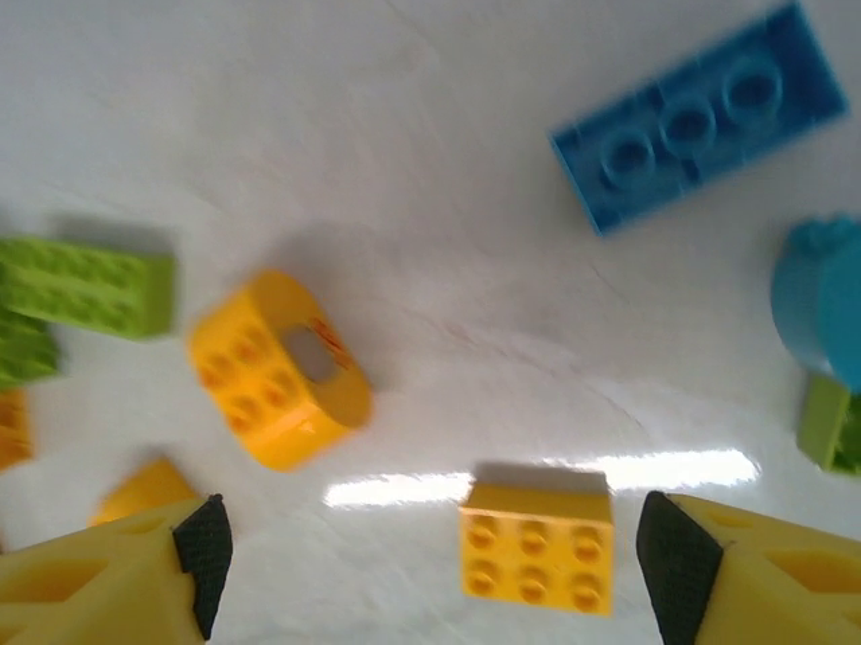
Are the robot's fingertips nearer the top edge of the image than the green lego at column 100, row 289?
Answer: no
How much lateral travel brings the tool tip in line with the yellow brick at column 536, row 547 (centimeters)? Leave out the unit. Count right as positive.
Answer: +3.3
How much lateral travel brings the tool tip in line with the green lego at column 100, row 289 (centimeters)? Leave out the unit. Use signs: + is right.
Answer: -12.5
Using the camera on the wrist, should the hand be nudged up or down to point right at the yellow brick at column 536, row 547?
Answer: down
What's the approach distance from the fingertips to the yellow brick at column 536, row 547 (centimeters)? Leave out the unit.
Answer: 5.0
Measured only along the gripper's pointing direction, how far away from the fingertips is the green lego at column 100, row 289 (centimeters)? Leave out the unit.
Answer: 11.6
